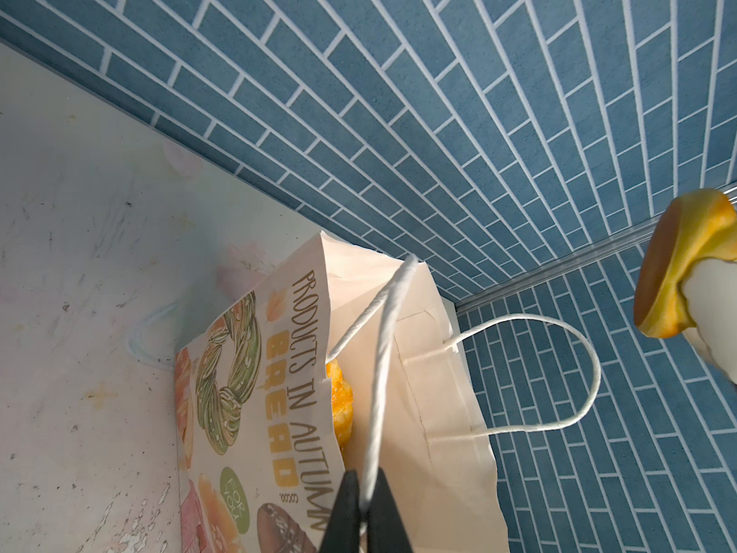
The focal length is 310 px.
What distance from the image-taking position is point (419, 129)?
50.9 cm

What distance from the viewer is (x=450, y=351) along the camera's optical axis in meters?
0.232

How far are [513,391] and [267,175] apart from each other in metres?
0.803

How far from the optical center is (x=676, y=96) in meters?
0.500

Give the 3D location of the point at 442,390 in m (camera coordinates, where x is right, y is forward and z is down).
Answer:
(0.054, 0.223, 0.079)

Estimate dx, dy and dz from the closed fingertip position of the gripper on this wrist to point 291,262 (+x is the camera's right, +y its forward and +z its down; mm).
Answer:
(-43, 87, -63)

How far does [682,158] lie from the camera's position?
60.9 cm

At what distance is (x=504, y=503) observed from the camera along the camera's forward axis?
2.616 ft

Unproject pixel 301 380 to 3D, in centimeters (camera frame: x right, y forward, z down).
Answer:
(-3.1, 13.9, 4.5)

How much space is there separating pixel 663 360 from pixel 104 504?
982 mm

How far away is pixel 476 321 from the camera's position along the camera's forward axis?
99.8 centimetres

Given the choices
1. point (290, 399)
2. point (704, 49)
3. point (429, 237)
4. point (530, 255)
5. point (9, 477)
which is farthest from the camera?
point (530, 255)

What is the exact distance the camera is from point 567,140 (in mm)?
550

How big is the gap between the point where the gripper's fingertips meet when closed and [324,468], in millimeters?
35

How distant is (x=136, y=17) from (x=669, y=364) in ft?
3.521

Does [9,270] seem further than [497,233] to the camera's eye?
No

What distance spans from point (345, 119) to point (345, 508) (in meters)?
0.498

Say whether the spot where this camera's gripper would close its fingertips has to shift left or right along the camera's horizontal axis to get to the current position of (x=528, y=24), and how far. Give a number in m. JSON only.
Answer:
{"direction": "right", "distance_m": 0.199}

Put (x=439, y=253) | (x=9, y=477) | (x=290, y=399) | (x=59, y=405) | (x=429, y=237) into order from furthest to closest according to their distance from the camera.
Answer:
(x=439, y=253), (x=429, y=237), (x=59, y=405), (x=9, y=477), (x=290, y=399)

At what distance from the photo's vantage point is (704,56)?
1.496 feet

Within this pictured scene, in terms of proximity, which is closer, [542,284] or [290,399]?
[290,399]

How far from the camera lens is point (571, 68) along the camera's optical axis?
452mm

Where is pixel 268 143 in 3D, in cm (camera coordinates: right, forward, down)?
(-16.1, 50.6, -19.6)

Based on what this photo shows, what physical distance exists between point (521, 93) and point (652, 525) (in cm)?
82.6

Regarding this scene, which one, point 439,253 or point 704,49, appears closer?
point 704,49

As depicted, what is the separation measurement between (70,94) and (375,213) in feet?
1.534

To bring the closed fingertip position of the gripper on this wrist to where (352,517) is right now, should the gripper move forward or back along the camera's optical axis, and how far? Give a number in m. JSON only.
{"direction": "back", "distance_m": 0.022}
